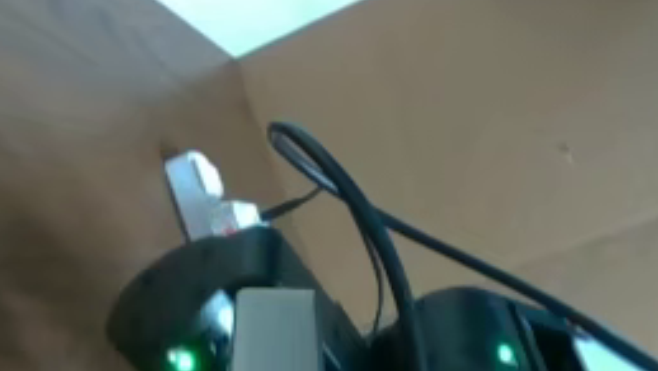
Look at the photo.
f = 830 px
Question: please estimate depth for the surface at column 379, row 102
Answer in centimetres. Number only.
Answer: 111.3

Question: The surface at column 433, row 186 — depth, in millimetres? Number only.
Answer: 1079

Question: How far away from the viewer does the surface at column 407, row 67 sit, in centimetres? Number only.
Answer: 111.2

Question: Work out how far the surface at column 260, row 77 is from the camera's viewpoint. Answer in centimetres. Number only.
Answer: 119.1

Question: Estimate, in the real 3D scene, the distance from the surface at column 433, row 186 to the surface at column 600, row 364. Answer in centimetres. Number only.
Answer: 76.0

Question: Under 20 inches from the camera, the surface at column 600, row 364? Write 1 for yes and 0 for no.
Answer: 1

